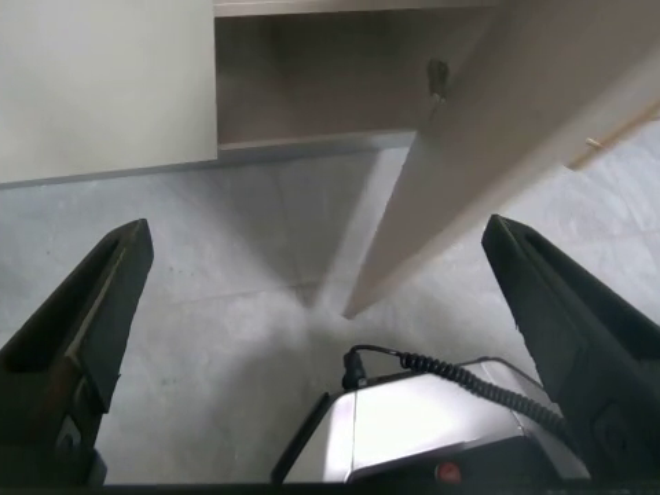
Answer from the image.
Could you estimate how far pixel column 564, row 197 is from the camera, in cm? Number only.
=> 106.3
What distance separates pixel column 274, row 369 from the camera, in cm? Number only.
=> 77.5
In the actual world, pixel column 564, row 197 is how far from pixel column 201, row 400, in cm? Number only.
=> 89.4
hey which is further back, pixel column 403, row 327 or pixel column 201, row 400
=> pixel column 403, row 327
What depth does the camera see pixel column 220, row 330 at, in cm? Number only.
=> 77.9
